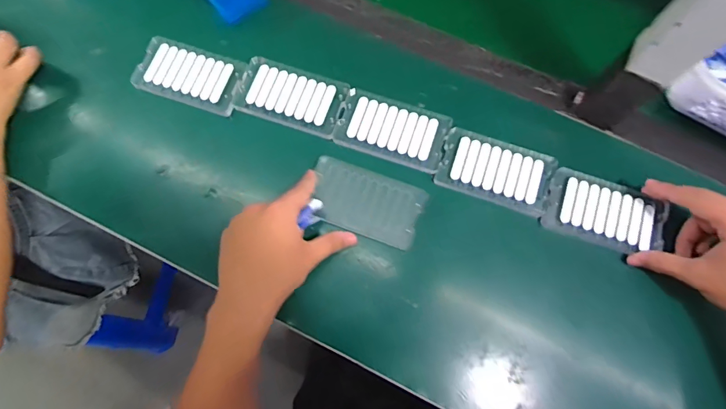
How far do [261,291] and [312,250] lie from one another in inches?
2.42

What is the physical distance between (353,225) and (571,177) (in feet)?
0.800

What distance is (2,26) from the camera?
0.484 meters

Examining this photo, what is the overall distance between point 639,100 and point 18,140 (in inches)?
26.00

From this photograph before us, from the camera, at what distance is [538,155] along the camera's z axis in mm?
450

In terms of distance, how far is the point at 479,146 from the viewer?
1.474 feet

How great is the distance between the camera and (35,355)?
3.469 feet

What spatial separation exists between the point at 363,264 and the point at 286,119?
18.5cm

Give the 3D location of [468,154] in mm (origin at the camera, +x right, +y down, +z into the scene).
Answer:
(117, -55, 447)

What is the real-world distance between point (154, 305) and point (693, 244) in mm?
1082

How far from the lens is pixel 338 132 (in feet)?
1.504

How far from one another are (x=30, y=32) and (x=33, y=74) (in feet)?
0.184

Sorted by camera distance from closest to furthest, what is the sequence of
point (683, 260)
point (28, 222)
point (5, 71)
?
point (683, 260) < point (5, 71) < point (28, 222)

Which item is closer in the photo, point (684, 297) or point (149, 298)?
point (684, 297)

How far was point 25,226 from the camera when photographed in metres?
0.606

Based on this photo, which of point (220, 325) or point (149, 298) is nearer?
point (220, 325)

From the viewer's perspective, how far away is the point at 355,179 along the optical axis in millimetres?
439

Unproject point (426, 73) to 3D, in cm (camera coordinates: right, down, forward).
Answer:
(7.5, -15.7, 48.5)

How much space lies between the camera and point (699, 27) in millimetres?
315

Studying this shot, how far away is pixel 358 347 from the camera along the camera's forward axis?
0.412 m

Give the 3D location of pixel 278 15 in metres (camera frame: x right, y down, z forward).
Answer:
(-0.105, -0.235, 0.505)

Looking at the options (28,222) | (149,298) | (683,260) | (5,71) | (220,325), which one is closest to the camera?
(220,325)

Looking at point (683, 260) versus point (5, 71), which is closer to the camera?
point (683, 260)
